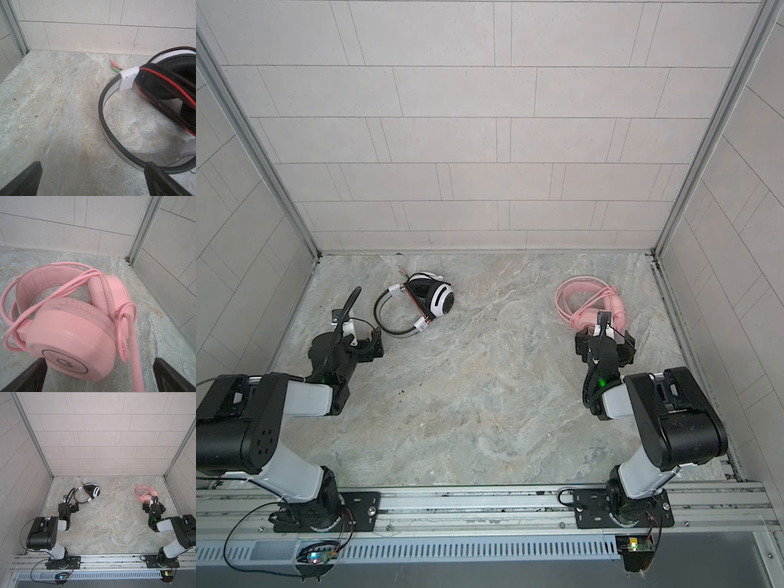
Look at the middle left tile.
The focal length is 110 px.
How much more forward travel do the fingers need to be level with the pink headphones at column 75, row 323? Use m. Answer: Only counting the approach direction, the pink headphones at column 75, row 323 is forward of the fingertip plane by 0.015 metres.
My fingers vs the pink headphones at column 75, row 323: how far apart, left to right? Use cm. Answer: Measured left/right from the fingertips, the pink headphones at column 75, row 323 sits 1.9 centimetres left.
